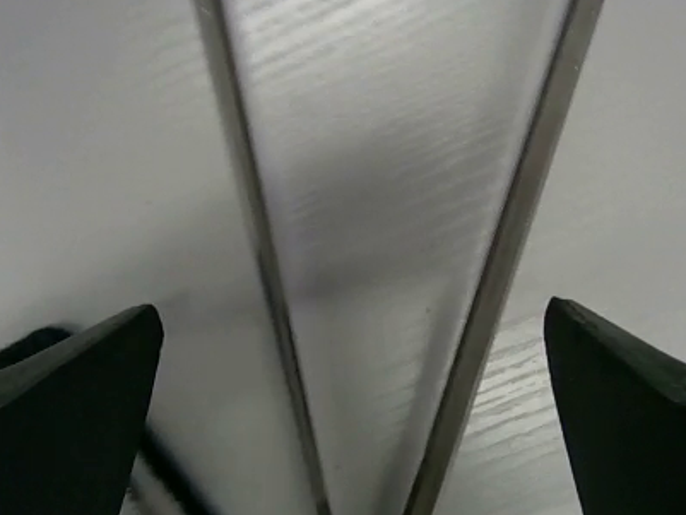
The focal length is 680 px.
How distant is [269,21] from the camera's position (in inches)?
7.10

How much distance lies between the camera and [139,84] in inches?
7.20

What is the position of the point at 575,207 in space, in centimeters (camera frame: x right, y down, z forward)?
(6.8, -1.4, 19.3)

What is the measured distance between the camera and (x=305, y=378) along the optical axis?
201 millimetres

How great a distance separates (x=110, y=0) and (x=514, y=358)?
15.1cm

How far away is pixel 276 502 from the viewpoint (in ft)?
0.68

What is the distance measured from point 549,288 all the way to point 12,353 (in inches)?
6.11

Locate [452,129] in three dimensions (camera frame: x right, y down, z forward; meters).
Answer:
(0.031, -0.036, 0.188)

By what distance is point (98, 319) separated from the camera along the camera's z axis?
194 millimetres

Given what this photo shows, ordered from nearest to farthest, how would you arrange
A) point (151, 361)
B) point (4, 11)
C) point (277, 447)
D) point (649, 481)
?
point (649, 481), point (151, 361), point (4, 11), point (277, 447)

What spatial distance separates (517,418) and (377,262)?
0.07 meters

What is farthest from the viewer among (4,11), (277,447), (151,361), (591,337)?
(277,447)

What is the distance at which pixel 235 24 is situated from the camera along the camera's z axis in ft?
0.59

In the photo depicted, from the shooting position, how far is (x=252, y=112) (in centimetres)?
18.5

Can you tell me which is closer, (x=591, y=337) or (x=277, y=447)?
(x=591, y=337)

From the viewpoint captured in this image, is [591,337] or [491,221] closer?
[591,337]

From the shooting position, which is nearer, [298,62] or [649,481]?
[649,481]

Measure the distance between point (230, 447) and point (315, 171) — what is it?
0.09 metres

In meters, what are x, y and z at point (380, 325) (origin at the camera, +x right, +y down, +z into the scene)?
(0.011, 0.020, 0.199)

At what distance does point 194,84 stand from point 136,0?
0.086ft

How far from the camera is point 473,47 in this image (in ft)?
0.60

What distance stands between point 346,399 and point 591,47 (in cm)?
12.3

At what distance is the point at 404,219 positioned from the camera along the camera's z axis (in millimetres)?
192
